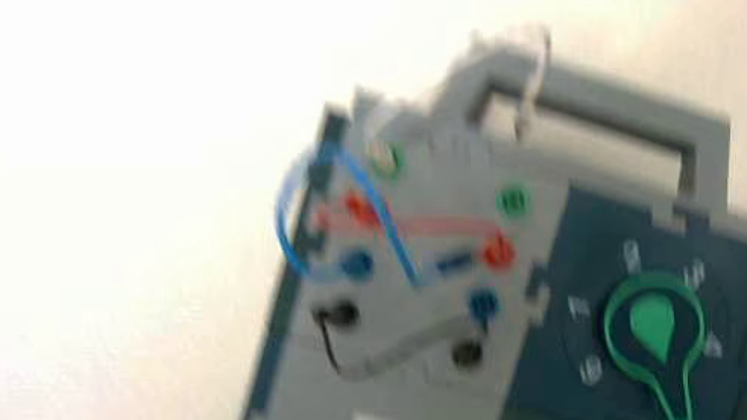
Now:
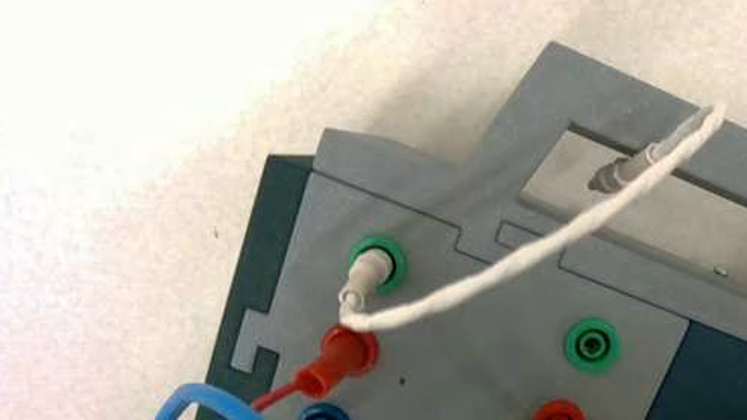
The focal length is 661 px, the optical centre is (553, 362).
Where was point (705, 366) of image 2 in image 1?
[584, 213]
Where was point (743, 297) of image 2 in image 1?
[600, 169]
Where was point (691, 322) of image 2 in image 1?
[571, 185]
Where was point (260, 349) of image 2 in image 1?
[319, 217]
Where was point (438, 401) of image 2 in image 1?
[424, 243]
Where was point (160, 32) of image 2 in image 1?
[255, 86]
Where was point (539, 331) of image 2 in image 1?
[481, 196]
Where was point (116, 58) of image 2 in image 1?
[228, 104]
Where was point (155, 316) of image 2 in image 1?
[243, 267]
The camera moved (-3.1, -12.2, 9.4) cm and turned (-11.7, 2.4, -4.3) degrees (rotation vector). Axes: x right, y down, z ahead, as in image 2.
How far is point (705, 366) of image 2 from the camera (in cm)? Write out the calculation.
Match in image 1: (584, 213)
Lens distortion: small
Corrected for the turn = (584, 213) rotated by (11.7, -2.4, 4.3) degrees = (575, 65)
Parallax in y = 65 - 366 = -301 px
Pixels from centre = 65 - 362 = -297 px
Depth = (focal length · move down - pixels from centre · move ahead) / parallax = (661 · (-12.2) - (-297) · 9.4) / (-301) = (-8064.2 - (-2791.8)) / (-301) = -5272.4 / (-301) = 17.5 cm
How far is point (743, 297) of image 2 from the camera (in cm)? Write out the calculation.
Match in image 1: (600, 169)
Lens distortion: small
Corrected for the turn = (600, 169) rotated by (11.7, -2.4, 4.3) degrees = (596, 15)
Parallax in y = 15 - 297 = -282 px
Pixels from centre = 15 - 362 = -347 px
Depth = (focal length · move down - pixels from centre · move ahead) / parallax = (661 · (-12.2) - (-347) · 9.4) / (-282) = (-8064.2 - (-3261.8)) / (-282) = -4802.4 / (-282) = 17.0 cm
